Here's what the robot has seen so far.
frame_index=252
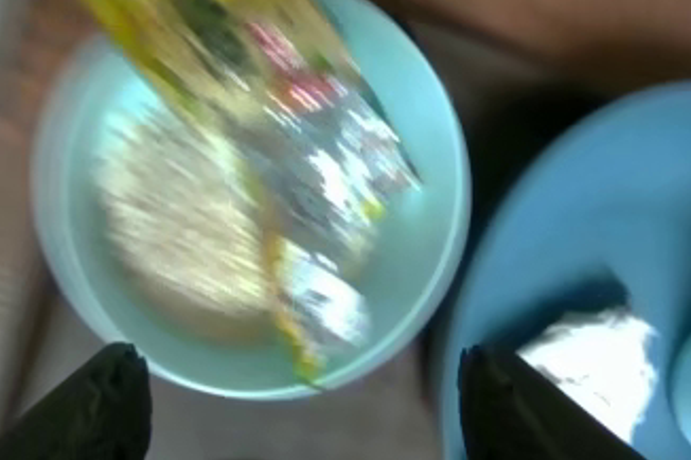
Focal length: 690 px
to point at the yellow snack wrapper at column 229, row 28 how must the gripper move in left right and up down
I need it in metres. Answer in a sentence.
Shift 0.018 meters to the left and 0.016 meters up.
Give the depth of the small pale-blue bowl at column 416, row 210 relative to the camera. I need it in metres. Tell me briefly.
0.220 meters.
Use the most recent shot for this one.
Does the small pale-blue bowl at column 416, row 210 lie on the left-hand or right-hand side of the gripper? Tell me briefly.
Should be right.
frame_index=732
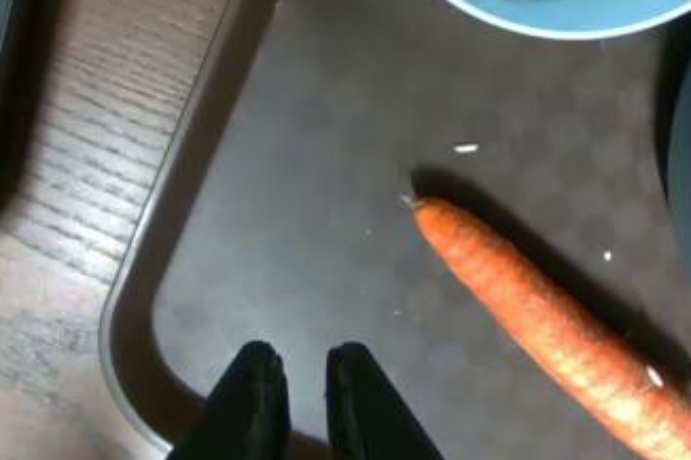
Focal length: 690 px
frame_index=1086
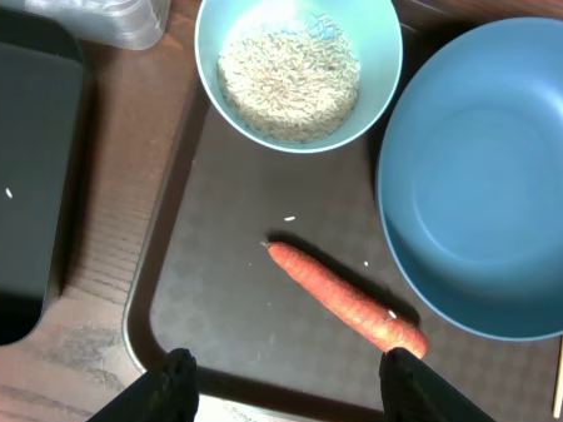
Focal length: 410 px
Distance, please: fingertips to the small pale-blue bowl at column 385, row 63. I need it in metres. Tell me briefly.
Close to 0.210 meters.
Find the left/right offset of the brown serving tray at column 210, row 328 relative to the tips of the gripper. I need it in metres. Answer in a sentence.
My estimate is 0.052 meters to the left.
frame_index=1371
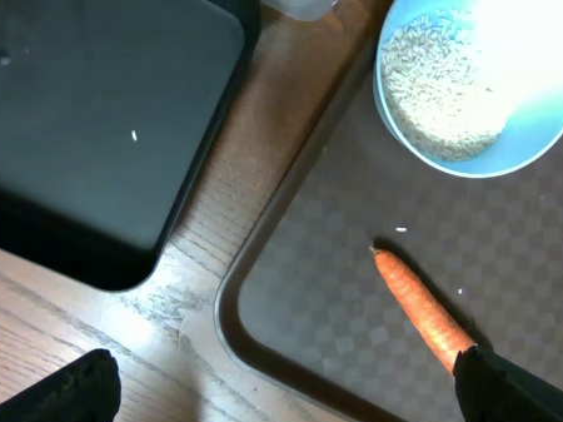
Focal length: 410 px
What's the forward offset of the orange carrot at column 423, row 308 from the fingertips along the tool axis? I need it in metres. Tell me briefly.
Approximately 0.144 meters.
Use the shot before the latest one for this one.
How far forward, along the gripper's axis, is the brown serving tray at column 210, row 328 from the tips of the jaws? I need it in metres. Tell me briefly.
0.151 meters.
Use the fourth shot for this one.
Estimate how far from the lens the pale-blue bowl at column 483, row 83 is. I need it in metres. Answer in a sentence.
The camera is 0.254 meters from the pale-blue bowl at column 483, row 83.
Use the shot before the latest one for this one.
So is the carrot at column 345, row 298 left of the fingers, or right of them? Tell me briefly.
Going by the photo, right.
